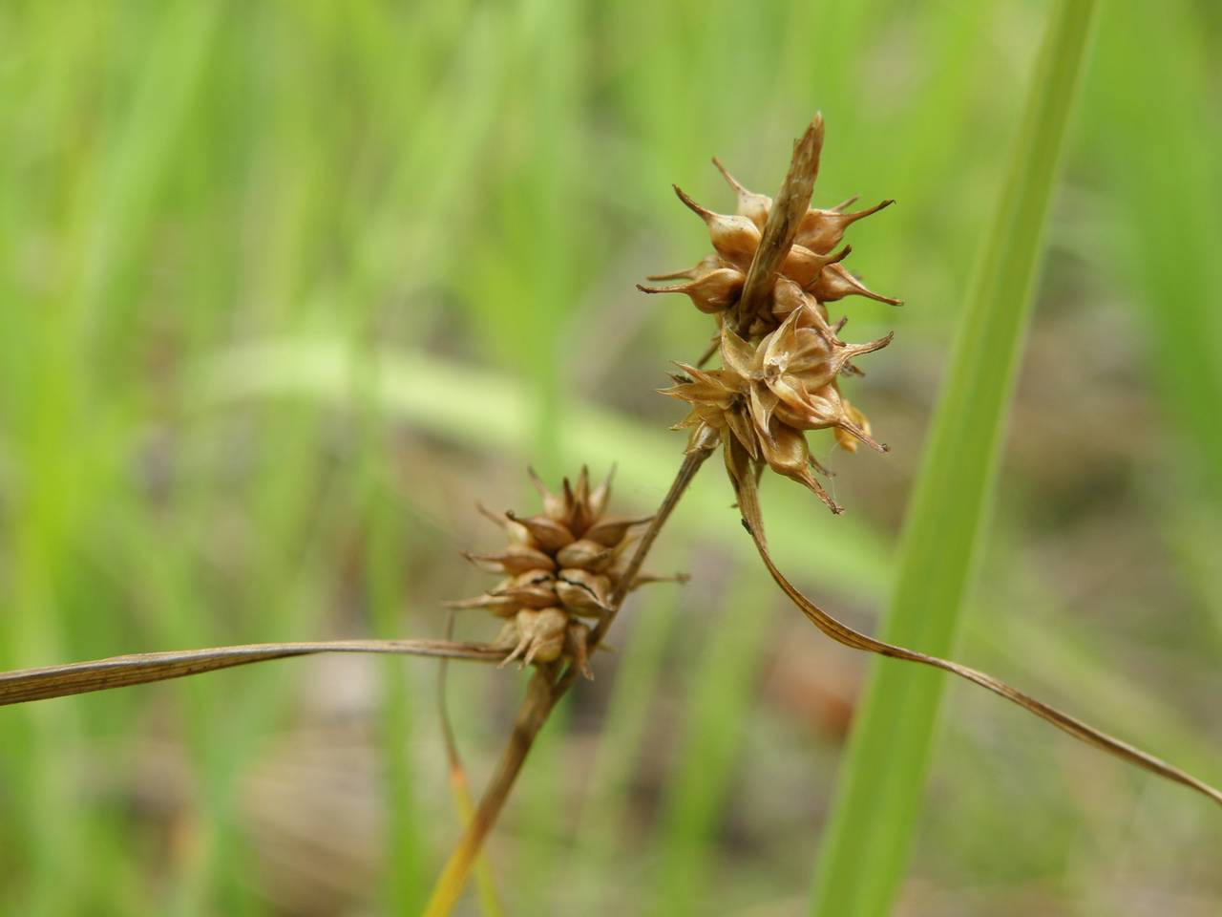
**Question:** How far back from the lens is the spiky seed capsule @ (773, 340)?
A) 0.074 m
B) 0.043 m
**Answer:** A) 0.074 m

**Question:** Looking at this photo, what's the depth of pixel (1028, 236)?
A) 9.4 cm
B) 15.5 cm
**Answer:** A) 9.4 cm

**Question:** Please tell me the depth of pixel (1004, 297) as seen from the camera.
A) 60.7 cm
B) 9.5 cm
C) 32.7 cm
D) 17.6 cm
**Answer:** B) 9.5 cm

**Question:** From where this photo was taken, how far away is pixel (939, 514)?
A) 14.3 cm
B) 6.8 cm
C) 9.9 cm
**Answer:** C) 9.9 cm

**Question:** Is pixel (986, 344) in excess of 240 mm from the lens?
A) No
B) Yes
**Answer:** A) No

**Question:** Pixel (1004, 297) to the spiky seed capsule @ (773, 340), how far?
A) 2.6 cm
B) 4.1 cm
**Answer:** A) 2.6 cm

